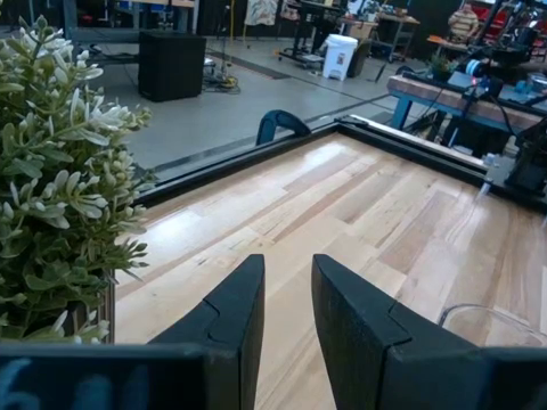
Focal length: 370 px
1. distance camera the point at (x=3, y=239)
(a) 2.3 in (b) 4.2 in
(b)
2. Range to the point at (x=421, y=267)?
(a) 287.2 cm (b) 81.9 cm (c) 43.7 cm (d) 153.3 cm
(c)
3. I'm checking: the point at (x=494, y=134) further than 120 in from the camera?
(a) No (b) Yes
(a)
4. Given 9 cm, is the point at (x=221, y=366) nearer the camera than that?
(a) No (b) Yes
(b)
